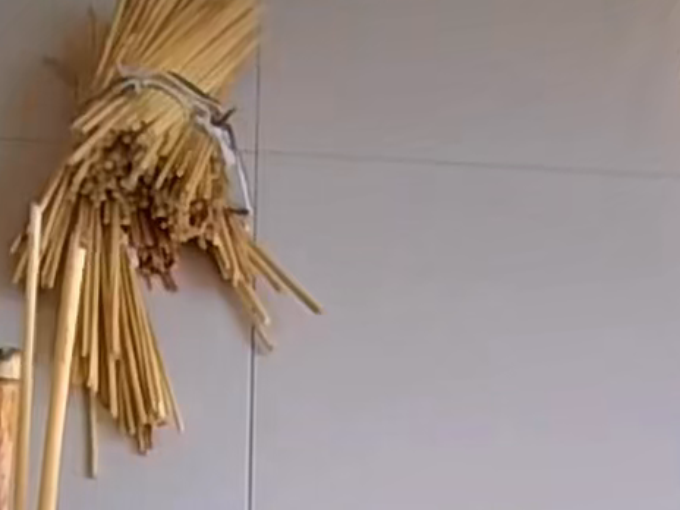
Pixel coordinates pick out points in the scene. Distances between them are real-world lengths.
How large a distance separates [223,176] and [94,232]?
16.2cm

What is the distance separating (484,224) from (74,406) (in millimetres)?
839

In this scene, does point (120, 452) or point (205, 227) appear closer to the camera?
point (120, 452)

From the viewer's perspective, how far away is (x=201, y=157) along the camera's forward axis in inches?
45.02

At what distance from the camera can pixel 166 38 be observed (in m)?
1.275

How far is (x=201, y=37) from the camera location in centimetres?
127.5

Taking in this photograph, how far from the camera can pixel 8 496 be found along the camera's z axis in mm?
380

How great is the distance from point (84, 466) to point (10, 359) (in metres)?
0.559

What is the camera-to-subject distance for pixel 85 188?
1.095 metres

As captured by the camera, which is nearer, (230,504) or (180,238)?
(230,504)

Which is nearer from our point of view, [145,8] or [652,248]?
[145,8]

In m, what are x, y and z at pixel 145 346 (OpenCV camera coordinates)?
(-0.197, 0.093, 0.998)

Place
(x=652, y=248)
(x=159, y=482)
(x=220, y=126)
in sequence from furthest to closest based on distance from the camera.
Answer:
(x=652, y=248) → (x=220, y=126) → (x=159, y=482)

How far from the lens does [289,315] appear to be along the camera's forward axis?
1.087m

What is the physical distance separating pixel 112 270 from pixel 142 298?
4.7 centimetres

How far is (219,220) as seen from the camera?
3.748 ft

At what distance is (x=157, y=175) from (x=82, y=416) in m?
0.293

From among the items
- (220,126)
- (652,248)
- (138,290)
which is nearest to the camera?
(138,290)

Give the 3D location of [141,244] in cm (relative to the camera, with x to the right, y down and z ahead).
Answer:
(-22.4, -1.3, 111.4)

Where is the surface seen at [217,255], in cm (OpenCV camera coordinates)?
(-13.8, 0.0, 112.2)

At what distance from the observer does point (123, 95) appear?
3.665 ft

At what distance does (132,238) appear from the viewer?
1.114m

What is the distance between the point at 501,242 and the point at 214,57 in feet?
1.788
